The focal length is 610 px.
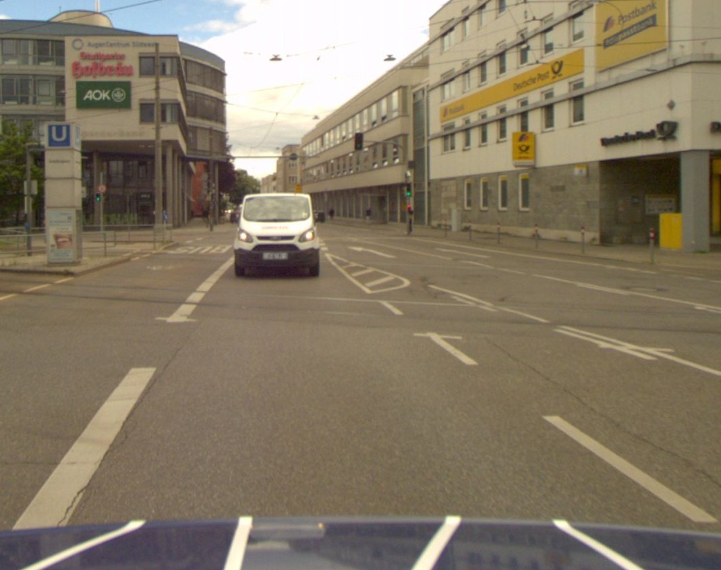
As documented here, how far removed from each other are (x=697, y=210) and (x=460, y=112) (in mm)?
19800

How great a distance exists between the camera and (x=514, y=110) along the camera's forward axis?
3330 centimetres

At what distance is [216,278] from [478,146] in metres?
26.7

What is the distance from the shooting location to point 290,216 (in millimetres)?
16125

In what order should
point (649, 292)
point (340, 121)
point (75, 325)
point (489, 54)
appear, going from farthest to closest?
point (340, 121), point (489, 54), point (649, 292), point (75, 325)

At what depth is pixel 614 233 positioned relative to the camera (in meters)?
27.2

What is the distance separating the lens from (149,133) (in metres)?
42.3

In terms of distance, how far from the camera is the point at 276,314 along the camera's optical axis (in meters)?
9.44

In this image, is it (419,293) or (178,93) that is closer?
(419,293)

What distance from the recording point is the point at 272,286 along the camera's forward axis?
1296 centimetres

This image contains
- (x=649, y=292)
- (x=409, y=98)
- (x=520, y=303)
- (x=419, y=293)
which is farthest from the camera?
(x=409, y=98)

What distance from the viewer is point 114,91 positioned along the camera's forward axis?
4114 cm

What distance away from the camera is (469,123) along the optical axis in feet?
128

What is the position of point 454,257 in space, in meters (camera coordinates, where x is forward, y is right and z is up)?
(21.72, 2.87, 1.02)

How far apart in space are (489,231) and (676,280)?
21116mm

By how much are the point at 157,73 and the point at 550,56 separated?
80.9 ft

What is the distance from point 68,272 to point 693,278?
596 inches

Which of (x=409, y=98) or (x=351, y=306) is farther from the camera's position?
(x=409, y=98)

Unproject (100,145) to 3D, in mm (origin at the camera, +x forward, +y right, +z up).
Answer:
(45205, -20998, 11036)

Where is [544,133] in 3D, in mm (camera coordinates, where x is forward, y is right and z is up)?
(30728, 8314, 7308)

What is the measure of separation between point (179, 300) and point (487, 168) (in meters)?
28.6

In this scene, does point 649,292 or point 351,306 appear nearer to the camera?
point 351,306

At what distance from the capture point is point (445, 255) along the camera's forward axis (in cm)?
2262
